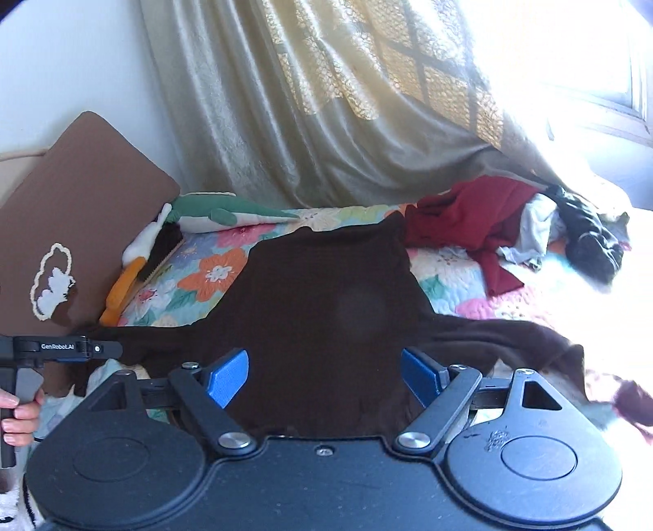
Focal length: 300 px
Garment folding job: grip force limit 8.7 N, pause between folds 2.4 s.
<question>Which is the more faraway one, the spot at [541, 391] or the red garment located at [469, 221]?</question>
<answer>the red garment located at [469, 221]</answer>
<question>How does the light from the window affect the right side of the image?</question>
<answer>The bright window light overexposes and washes out the right side.</answer>
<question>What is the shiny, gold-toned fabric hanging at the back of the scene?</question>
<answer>A curtain</answer>
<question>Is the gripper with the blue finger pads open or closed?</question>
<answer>Open</answer>
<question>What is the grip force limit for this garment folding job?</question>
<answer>The grip force limit is 8.7 N.</answer>
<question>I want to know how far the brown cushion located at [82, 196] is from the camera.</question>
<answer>approx. 0.490 m</answer>
